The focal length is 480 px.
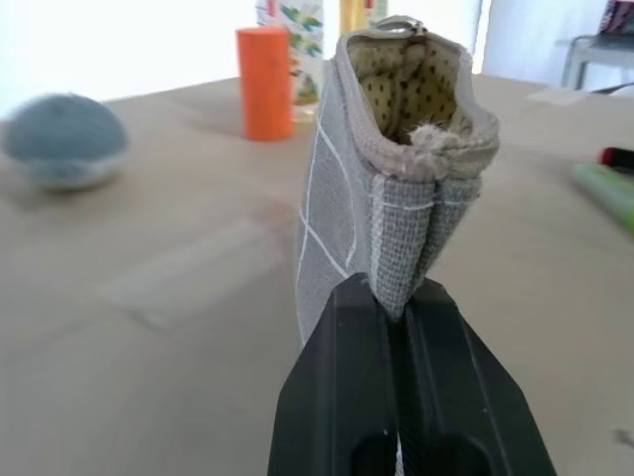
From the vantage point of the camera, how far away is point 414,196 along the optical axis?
0.065 meters

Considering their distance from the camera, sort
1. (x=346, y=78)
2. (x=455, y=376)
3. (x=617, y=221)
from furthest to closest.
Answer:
(x=617, y=221) > (x=346, y=78) > (x=455, y=376)

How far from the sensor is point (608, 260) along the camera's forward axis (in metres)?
0.266

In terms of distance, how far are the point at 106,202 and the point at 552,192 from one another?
0.321 meters

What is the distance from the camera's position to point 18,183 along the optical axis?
1.148 ft

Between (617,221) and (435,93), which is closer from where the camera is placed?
(435,93)

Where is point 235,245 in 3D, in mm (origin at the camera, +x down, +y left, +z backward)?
(5, 46, -276)

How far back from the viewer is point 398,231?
0.067m

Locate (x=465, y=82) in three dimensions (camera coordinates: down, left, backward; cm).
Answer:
(-3.3, -3.1, -9.9)

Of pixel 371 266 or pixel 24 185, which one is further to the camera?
pixel 24 185

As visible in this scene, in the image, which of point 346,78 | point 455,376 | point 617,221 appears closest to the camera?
point 455,376

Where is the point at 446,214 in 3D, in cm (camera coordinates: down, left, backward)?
(-0.3, -1.8, -6.6)

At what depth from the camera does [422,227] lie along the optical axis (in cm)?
6.7

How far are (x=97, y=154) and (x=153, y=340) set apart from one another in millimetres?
212

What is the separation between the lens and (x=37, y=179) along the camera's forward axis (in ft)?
1.134

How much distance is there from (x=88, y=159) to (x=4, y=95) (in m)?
0.394

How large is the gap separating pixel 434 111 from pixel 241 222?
199mm

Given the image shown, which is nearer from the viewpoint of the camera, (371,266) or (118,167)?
(371,266)

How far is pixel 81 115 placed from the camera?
0.364m

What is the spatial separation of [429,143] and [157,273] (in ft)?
0.698

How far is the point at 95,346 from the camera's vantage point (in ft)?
0.661

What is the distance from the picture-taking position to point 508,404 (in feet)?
0.199
